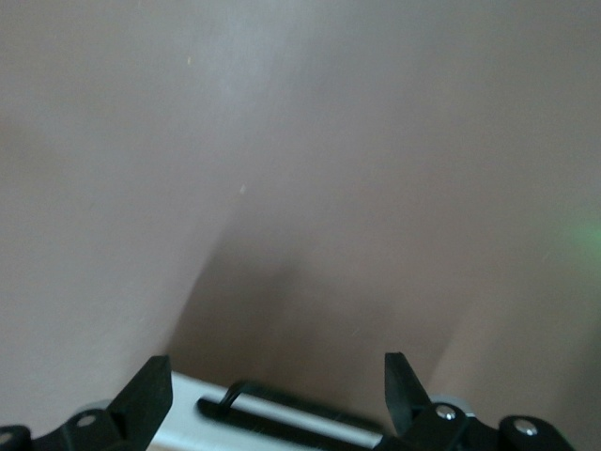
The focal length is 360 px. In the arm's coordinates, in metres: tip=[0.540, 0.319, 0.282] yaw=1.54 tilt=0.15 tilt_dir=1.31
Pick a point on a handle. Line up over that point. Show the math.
Handle: at (292, 413)
Spot straight below the gripper: (257, 242)
Gap right in the image ≈ 0.022 m
Gap up in the image ≈ -0.124 m
Image right, in the arm's axes = (cos(yaw), sin(yaw)) = (cos(1.54), sin(1.54)) = (0.031, 1.000)
Image up, in the arm's axes = (-sin(yaw), cos(yaw)) = (-1.000, 0.031)
Move = gap right × image right + gap up × image up = 0.022 × (0.031, 1.000) + (-0.124) × (-1.000, 0.031) = (0.125, 0.018) m
Goal = tip + move = (0.540, 0.319) + (0.125, 0.018) = (0.665, 0.337) m
Distance to move = √(0.125² + 0.018²) = 0.126 m
Lined up already (within 0.02 m)? 0.126 ≥ 0.02, so no
